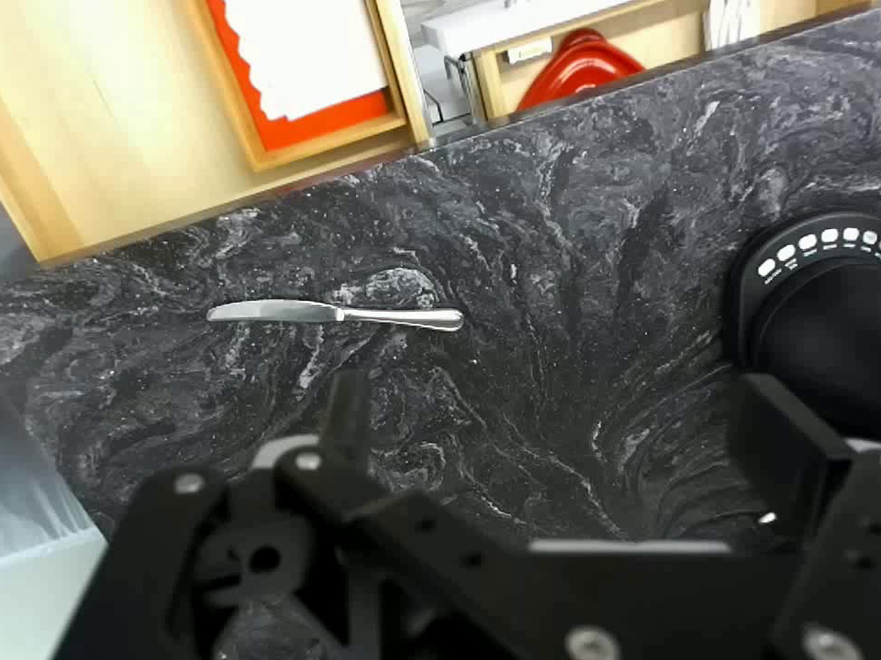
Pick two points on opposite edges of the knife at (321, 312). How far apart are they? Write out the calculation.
True size ≈ 22.5 cm
Opposite edges: (212, 308), (463, 319)
Apparent size = √((463 - 212)² + (319 - 308)²) = 251 px
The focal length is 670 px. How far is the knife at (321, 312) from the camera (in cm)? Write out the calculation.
Depth = focal length · true size / apparent size = 670 · 22.5 / 251 = 60.1 cm
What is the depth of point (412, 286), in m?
0.610
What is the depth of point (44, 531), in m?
0.874
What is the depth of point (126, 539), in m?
0.094
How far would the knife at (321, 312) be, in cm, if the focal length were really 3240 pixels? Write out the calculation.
Depth = focal length · true size / apparent size = 3240 · 22.5 / 251 = 290.4 cm
